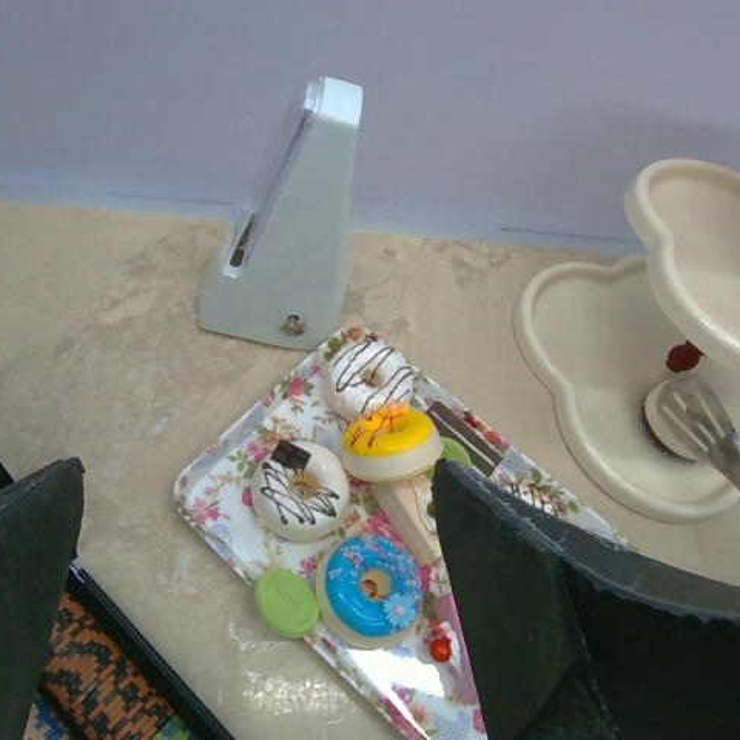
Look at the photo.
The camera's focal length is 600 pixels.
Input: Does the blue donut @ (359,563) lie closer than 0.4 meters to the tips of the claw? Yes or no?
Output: Yes.
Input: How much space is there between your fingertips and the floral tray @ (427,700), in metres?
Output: 0.304 meters.
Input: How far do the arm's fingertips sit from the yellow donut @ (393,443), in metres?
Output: 0.250 meters.
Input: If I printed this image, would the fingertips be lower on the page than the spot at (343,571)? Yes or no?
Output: No.
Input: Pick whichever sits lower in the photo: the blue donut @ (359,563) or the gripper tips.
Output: The blue donut @ (359,563).
